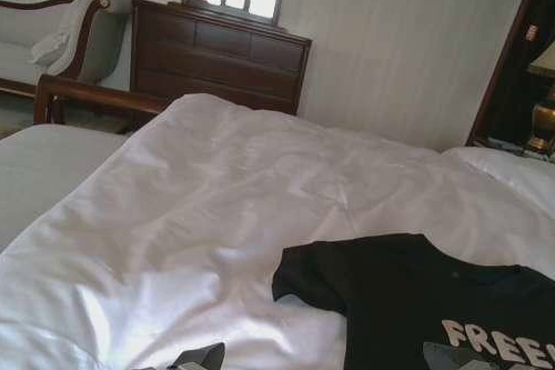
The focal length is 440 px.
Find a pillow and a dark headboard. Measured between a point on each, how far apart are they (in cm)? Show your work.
Pillow: at (47, 51), depth ≈ 263.8 cm
Dark headboard: at (190, 50), depth ≈ 287.2 cm
Difference across the image ≈ 82.2 cm
Depth difference = 287.2 - 263.8 = 23.4 cm
Straight-line distance = sqrt(difference across the image^2 + depth difference^2) = sqrt(82.2^2 + 23.4^2) = 85.5 cm
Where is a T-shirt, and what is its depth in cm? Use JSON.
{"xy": [404, 295], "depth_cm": 59.5}
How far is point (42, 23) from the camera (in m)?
2.988
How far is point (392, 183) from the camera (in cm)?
113.2
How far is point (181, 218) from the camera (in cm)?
66.7
